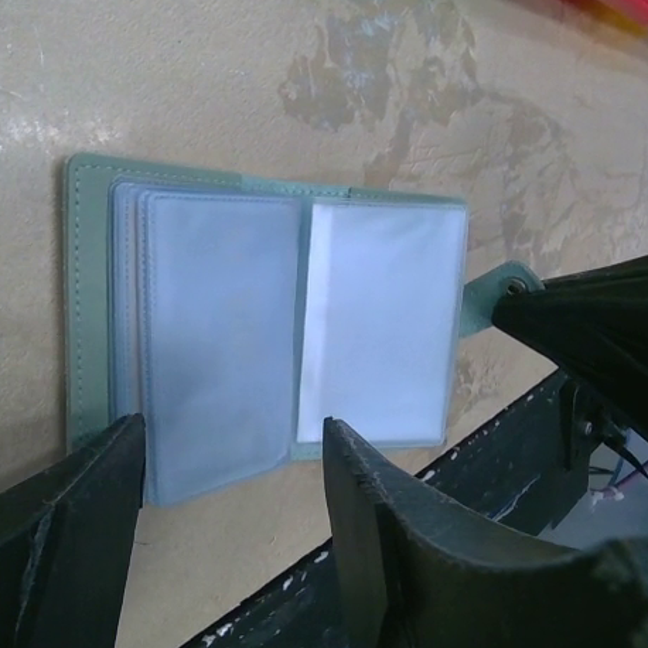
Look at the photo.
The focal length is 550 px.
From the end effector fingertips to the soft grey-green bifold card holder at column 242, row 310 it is 3.8 centimeters.
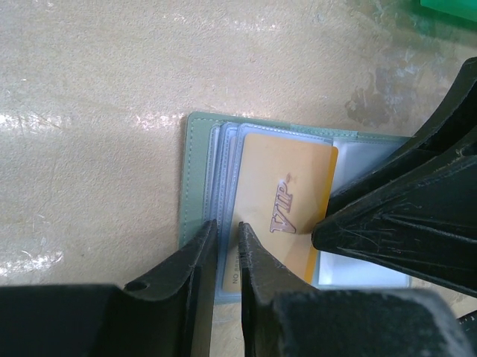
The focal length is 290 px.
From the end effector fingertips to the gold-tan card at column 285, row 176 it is 4.1 centimeters.
